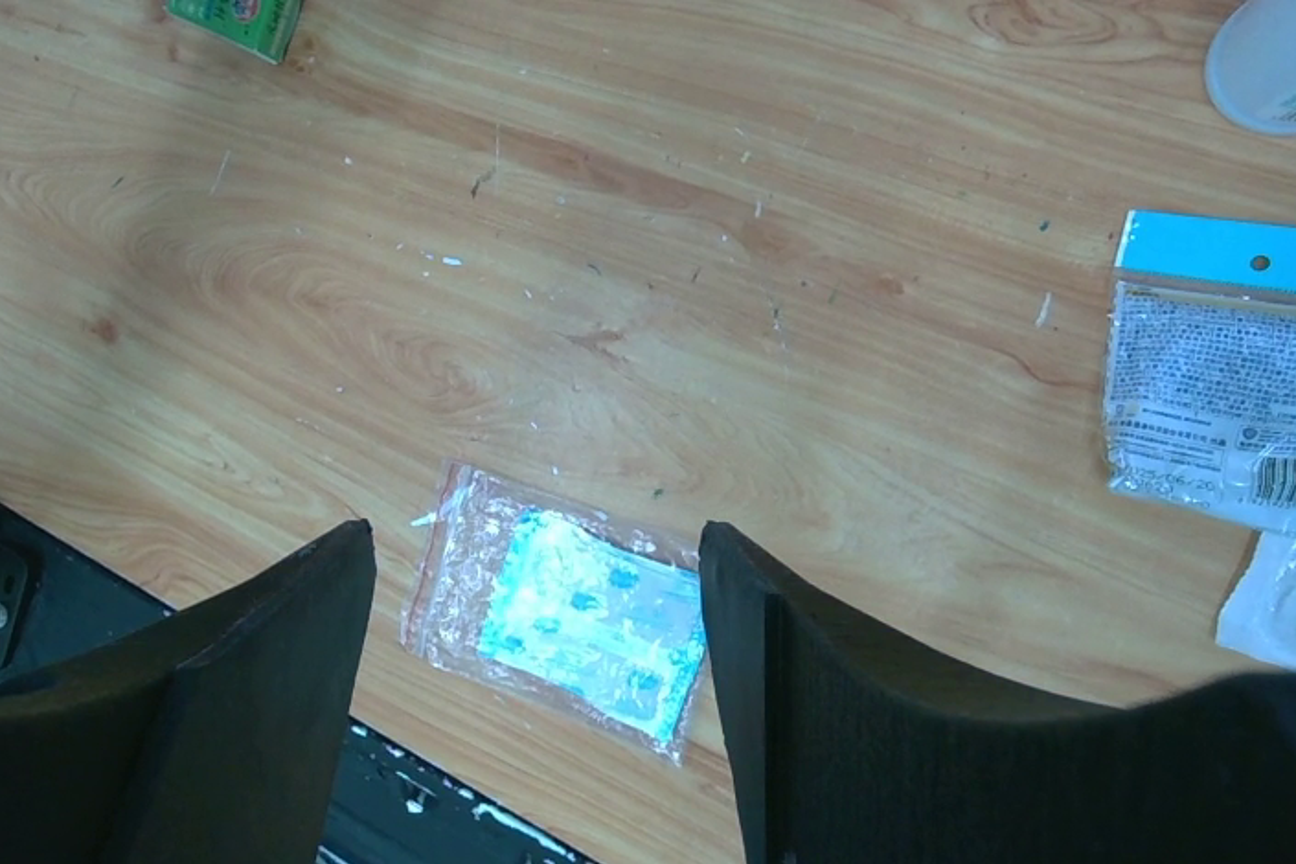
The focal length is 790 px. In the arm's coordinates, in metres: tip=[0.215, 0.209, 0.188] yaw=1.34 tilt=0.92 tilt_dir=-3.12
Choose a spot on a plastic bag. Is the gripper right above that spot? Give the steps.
Plastic bag: pixel (554, 611)
Spot straight below the gripper: (687, 490)
Error right in the picture ≈ -0.055 m
Error up in the picture ≈ -0.051 m
Picture right, in the arm's axes = (cos(yaw), sin(yaw)) = (cos(1.34), sin(1.34)) = (0.229, 0.973)
Picture up, in the arm's axes = (-sin(yaw), cos(yaw)) = (-0.973, 0.229)
Move = error right × picture right + error up × picture up = -0.055 × (0.229, 0.973) + (-0.051) × (-0.973, 0.229) = (0.037, -0.065) m
Goal = tip + move = (0.215, 0.209) + (0.037, -0.065) = (0.252, 0.144) m
Distance to move = √(0.037² + (-0.065)²) = 0.075 m
Lined up (within 0.02 m)? 0.075 ≥ 0.02, so no
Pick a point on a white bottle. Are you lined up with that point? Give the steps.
White bottle: pixel (1280, 56)
Spot straight below the gripper: (687, 490)
Error right in the picture ≈ 0.174 m
Error up in the picture ≈ 0.127 m
Picture right, in the arm's axes = (cos(yaw), sin(yaw)) = (cos(1.34), sin(1.34)) = (0.229, 0.973)
Picture up, in the arm's axes = (-sin(yaw), cos(yaw)) = (-0.973, 0.229)
Move = error right × picture right + error up × picture up = 0.174 × (0.229, 0.973) + 0.127 × (-0.973, 0.229) = (-0.084, 0.198) m
Goal = tip + move = (0.215, 0.209) + (-0.084, 0.198) = (0.131, 0.407) m
Distance to move = √((-0.084)² + 0.198²) = 0.215 m
Lined up (within 0.02 m)? 0.215 ≥ 0.02, so no
